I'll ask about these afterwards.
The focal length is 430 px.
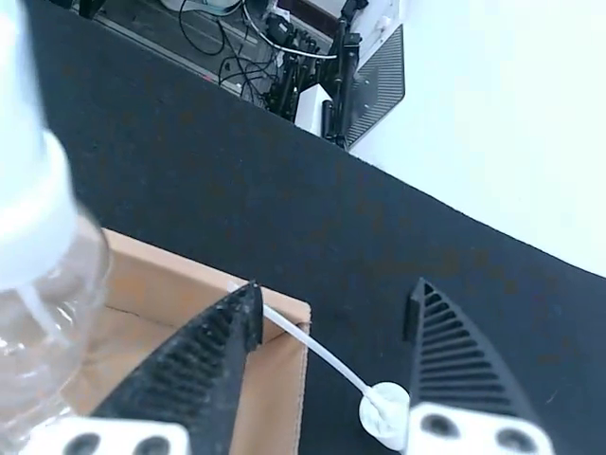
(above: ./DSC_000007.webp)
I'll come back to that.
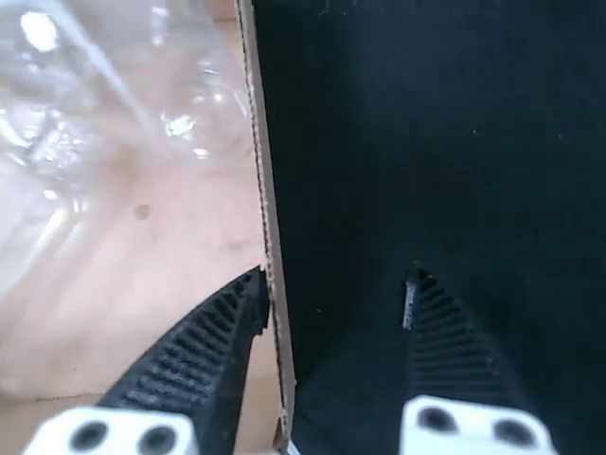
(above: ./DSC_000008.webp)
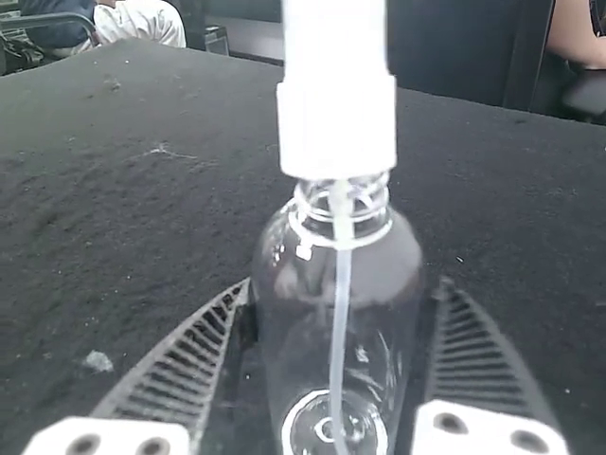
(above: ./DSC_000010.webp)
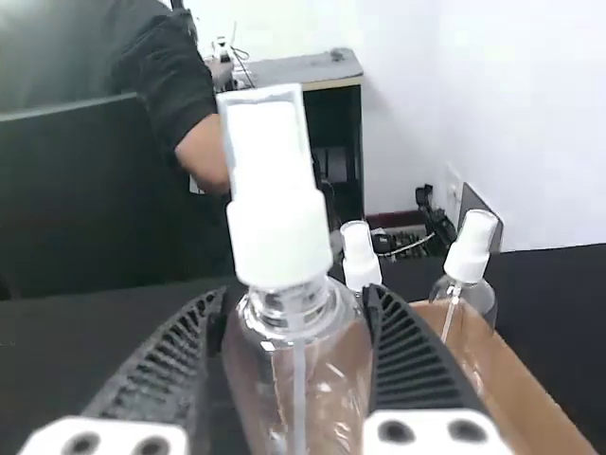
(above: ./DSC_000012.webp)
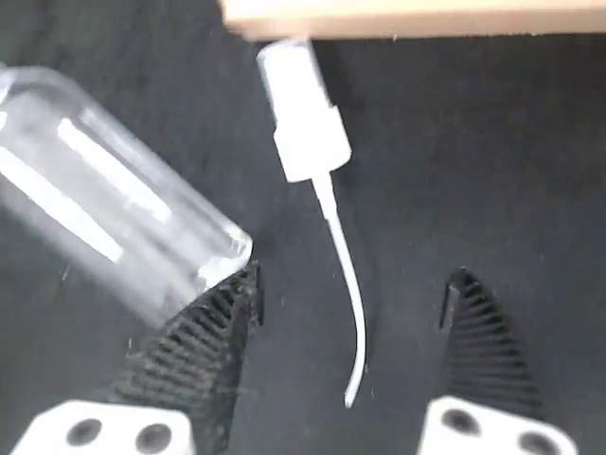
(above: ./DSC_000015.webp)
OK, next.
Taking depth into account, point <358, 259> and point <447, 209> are 3.9 centimeters apart.
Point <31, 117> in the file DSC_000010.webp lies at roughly 41.1 centimeters from the camera.
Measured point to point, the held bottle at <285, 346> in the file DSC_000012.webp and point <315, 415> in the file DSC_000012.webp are 2.4 centimeters apart.
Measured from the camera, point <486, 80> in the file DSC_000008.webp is 15.7 centimeters away.
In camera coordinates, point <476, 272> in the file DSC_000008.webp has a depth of 15.7 centimeters.
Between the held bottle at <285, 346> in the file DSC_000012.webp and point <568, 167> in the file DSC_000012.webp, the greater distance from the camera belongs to point <568, 167> in the file DSC_000012.webp.
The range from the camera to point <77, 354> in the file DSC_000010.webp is 19.0 centimeters.
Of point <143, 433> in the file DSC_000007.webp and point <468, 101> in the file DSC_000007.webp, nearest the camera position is point <143, 433> in the file DSC_000007.webp.
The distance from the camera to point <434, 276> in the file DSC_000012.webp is 41.6 centimeters.
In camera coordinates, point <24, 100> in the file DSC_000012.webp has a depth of 63.3 centimeters.
